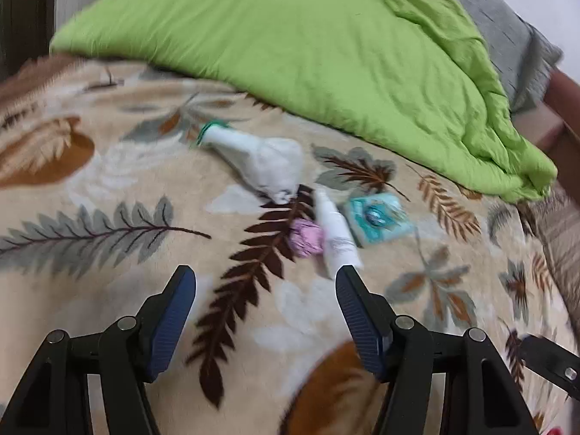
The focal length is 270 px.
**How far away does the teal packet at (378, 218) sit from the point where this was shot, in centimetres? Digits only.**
26.6

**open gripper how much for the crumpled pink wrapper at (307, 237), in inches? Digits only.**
1.2

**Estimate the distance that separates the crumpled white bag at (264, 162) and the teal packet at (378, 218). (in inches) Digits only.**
5.4

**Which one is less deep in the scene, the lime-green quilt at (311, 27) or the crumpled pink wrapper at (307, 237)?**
crumpled pink wrapper

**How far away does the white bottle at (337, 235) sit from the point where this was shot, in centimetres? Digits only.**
22.6

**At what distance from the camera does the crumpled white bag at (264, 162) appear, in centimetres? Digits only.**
23.1

